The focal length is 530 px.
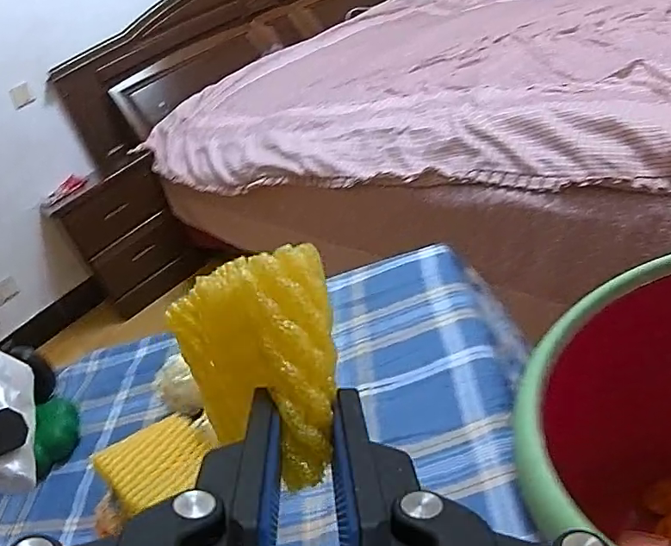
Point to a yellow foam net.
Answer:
(270, 361)

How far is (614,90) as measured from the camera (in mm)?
735

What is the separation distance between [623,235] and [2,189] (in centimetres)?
212.7

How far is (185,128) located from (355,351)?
161.8 cm

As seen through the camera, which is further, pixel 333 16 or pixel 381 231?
pixel 333 16

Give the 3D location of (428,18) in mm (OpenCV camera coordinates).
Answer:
(429, -1132, 2155)

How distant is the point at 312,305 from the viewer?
127 millimetres

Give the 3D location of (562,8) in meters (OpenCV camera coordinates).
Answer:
(0.765, -0.867, 1.480)

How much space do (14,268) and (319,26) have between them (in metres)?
1.83

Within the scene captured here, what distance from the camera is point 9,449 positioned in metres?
0.19

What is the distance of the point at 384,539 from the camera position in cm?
7.7

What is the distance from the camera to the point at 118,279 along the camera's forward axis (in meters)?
1.86

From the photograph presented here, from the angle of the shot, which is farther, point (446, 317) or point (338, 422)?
point (446, 317)

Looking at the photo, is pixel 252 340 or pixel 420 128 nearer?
pixel 252 340

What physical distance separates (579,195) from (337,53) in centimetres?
157.6

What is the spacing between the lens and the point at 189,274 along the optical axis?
2.03m

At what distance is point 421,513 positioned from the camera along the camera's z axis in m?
0.08

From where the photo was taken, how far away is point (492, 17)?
174.4 centimetres
